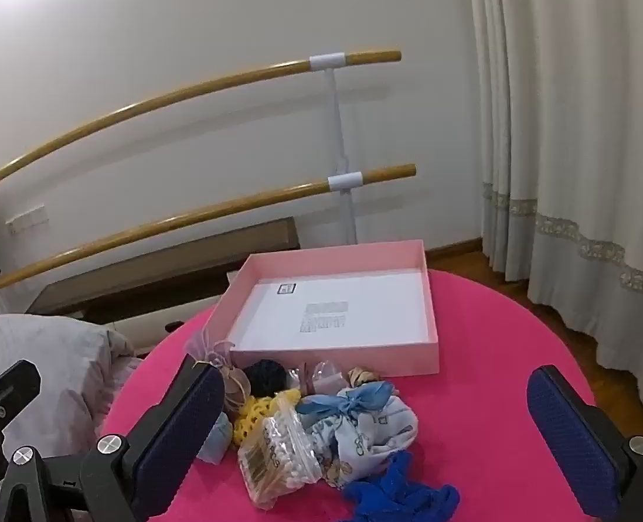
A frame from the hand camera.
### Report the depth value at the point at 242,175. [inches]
64.3 inches

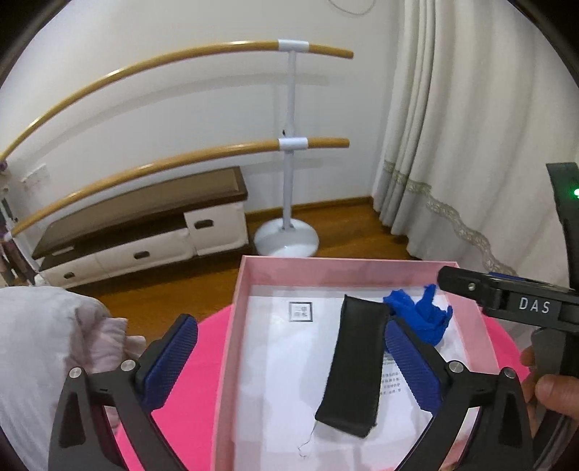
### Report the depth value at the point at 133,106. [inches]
32.7 inches

